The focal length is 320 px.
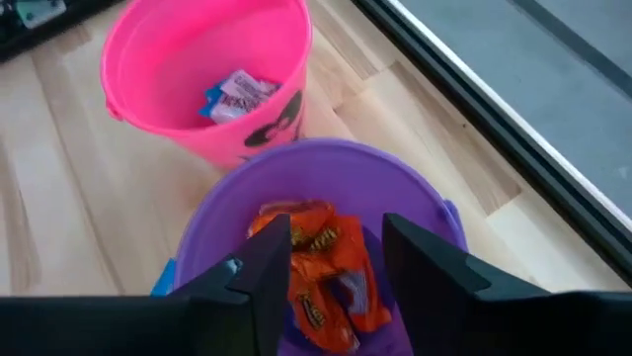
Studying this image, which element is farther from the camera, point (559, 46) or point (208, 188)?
point (559, 46)

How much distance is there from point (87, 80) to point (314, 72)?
0.261 metres

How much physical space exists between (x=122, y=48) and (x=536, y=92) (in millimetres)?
1421

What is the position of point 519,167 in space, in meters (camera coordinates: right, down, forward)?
(0.179, -0.008, 0.277)

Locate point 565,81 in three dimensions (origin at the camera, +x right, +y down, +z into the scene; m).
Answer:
(0.971, -0.368, 1.229)

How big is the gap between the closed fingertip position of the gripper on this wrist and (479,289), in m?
0.053

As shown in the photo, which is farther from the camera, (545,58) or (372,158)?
(545,58)

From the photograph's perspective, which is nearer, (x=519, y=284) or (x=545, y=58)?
(x=519, y=284)

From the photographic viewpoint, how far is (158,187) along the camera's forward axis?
0.308 metres

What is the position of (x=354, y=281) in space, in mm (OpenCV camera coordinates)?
(29, 76, 235)

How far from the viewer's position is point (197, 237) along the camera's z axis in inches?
6.78

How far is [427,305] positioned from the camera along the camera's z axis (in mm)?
76

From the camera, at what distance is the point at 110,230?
29.7 cm

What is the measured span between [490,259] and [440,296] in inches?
8.78

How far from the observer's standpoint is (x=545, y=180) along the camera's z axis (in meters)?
0.261

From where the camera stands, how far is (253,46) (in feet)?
0.996

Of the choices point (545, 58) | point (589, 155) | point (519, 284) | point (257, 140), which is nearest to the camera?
point (519, 284)

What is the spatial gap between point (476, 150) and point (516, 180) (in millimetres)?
42

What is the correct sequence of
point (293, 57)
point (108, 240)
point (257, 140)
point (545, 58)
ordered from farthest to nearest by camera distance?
point (545, 58)
point (108, 240)
point (293, 57)
point (257, 140)

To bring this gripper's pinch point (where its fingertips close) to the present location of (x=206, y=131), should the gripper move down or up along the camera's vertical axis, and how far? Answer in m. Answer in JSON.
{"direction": "up", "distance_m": 0.046}

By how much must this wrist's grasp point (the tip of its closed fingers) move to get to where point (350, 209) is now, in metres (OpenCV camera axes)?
(0.017, 0.006, 0.136)

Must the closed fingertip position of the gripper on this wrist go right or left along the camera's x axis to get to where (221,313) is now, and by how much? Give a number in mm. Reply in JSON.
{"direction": "left", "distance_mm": 22}

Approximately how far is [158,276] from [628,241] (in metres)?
0.374

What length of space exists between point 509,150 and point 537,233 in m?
0.073

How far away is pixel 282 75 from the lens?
32.5 centimetres

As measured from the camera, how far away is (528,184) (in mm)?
275

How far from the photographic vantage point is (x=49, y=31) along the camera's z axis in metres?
0.386
